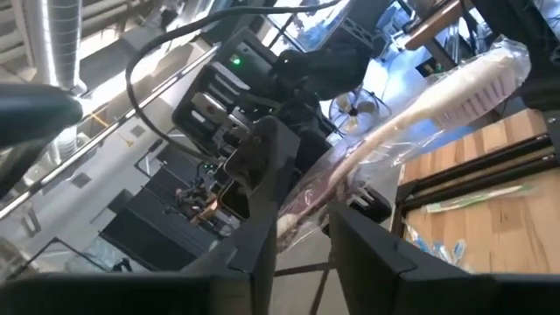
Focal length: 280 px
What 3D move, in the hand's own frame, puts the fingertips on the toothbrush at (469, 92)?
To land the fingertips on the toothbrush at (469, 92), translate the gripper 0.053 m right, 0.045 m up and 0.000 m forward.
